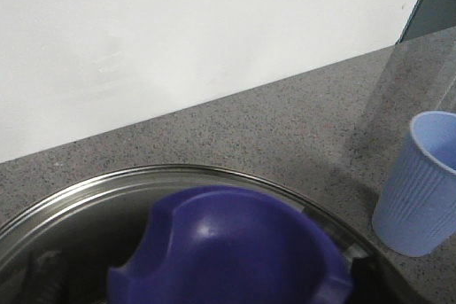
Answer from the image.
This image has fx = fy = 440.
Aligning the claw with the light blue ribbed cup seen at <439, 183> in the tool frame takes 6.5 in to the right and 2.1 in down.
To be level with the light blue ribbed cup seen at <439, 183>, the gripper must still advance 7.5 in.
